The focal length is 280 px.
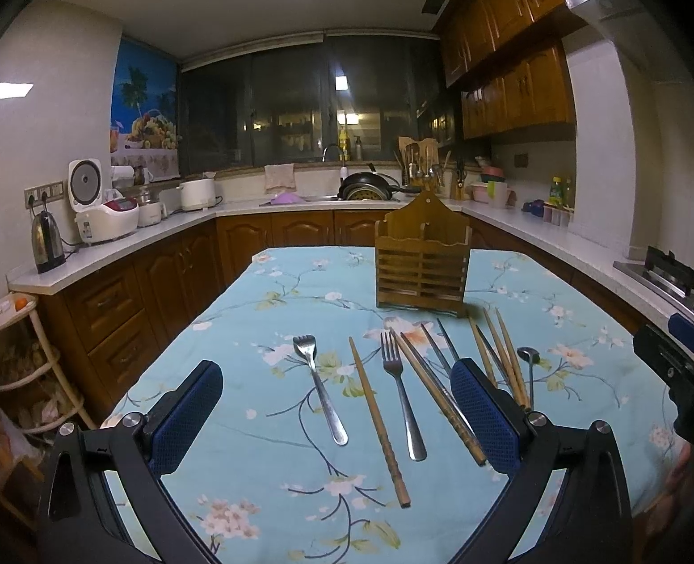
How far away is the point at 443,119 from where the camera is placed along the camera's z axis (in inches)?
72.62

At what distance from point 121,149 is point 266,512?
2.08 meters

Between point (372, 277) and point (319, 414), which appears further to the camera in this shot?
point (372, 277)

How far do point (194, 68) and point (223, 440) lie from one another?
2.81m

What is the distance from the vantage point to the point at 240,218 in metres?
1.48

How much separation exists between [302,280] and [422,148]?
59.21 inches

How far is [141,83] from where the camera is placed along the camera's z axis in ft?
3.94

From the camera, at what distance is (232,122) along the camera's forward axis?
188.7 centimetres

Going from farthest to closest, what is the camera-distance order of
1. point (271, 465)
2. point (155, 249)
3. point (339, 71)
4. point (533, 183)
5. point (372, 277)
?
point (339, 71)
point (533, 183)
point (155, 249)
point (372, 277)
point (271, 465)

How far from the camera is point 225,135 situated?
1.92 m

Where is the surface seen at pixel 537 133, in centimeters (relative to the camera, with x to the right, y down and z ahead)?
(104.3, -79.7, 106.7)

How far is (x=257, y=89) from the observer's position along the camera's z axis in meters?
1.79

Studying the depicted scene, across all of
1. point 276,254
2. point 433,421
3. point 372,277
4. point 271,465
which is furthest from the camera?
point 276,254

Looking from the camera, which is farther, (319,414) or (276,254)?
(276,254)

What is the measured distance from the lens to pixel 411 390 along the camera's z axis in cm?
27.1

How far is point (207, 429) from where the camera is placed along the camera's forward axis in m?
0.21

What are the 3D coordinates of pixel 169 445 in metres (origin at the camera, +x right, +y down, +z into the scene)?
(-0.052, 0.049, 0.058)

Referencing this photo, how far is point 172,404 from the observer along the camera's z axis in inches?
2.73

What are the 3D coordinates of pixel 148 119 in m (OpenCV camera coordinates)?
(-1.488, -1.245, 1.411)

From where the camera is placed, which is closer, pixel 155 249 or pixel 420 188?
pixel 155 249

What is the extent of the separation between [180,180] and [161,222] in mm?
989

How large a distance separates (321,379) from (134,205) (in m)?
1.28

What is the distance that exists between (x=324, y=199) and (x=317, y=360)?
65.24 inches
